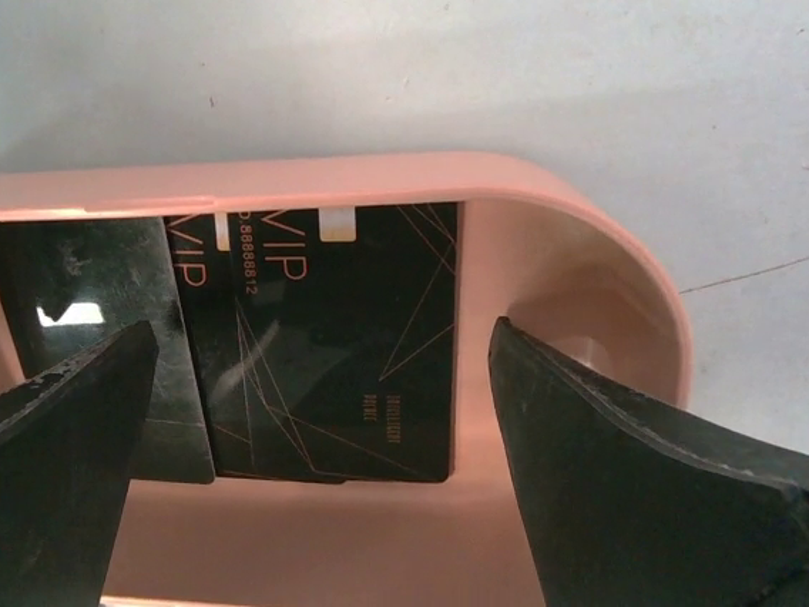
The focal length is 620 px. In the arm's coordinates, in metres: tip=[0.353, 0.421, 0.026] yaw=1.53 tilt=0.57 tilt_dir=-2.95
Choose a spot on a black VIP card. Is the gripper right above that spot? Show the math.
Black VIP card: pixel (318, 311)
Where the gripper would land: (323, 322)
Gap right in the image ≈ -0.001 m
Gap up in the image ≈ 0.003 m
Image right, in the arm's axes = (cos(yaw), sin(yaw)) = (cos(1.53), sin(1.53)) = (0.041, 0.999)
Image up, in the arm's axes = (-sin(yaw), cos(yaw)) = (-0.999, 0.041)
Move = gap right × image right + gap up × image up = -0.001 × (0.041, 0.999) + 0.003 × (-0.999, 0.041) = (-0.003, -0.001) m
New position = tip + move = (0.353, 0.421) + (-0.003, -0.001) = (0.350, 0.420) m
Distance to move = √((-0.003)² + (-0.001)²) = 0.003 m
Lined up (within 0.02 m)? 0.003 < 0.02, so yes
